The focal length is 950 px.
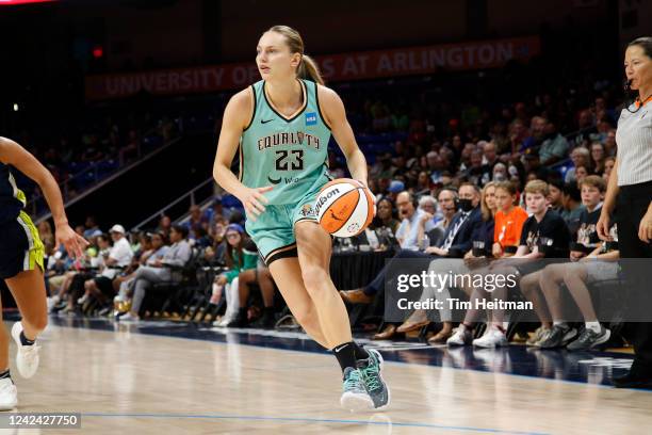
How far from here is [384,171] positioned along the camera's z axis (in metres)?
16.5

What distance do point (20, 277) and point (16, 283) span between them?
0.04 m

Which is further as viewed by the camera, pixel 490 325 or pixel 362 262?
pixel 362 262

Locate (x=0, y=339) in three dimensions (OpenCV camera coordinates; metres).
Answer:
(-1.74, 0.65, 5.06)

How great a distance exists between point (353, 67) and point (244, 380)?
17.7 metres

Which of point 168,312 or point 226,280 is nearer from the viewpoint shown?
point 226,280

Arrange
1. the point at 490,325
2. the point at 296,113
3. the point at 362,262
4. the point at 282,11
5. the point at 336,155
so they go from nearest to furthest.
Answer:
the point at 296,113, the point at 490,325, the point at 362,262, the point at 336,155, the point at 282,11

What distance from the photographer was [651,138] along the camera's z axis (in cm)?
523

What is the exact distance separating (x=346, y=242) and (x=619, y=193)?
5322 mm

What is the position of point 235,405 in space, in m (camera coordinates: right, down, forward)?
(-0.48, 1.00, 5.04)

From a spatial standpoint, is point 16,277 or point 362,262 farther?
point 362,262

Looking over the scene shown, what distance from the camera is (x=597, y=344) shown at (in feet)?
25.2

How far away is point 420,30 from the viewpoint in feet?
76.1

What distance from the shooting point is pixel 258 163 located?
189 inches

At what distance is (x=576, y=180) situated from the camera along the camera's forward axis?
9953 mm

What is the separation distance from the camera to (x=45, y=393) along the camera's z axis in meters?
5.63

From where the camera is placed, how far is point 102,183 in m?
23.2

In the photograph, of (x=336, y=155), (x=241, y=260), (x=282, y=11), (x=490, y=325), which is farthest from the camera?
(x=282, y=11)

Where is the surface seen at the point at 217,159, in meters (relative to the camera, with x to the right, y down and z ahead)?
(-0.55, -0.30, 4.82)

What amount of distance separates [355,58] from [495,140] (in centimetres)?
899

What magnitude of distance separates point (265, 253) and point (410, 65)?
59.6ft

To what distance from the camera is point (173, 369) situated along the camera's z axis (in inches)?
277

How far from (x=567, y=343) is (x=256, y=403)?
3.70m
